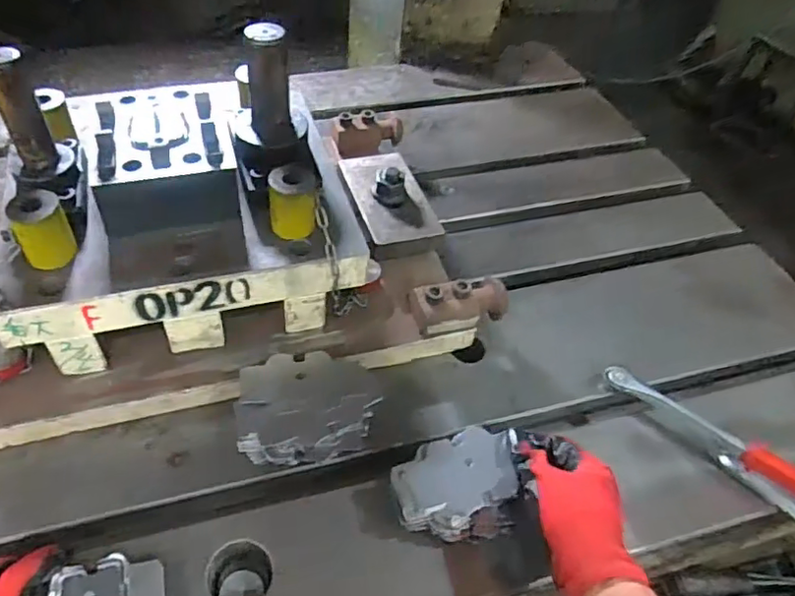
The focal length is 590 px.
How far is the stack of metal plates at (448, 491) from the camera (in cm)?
49.3
